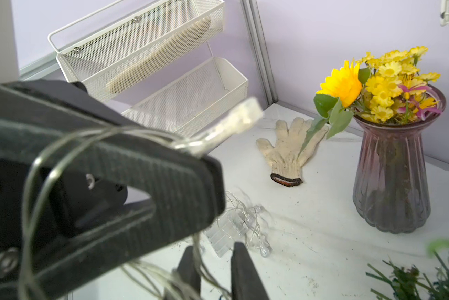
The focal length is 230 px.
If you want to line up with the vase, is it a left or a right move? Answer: right
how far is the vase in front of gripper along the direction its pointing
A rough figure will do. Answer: 20 centimetres
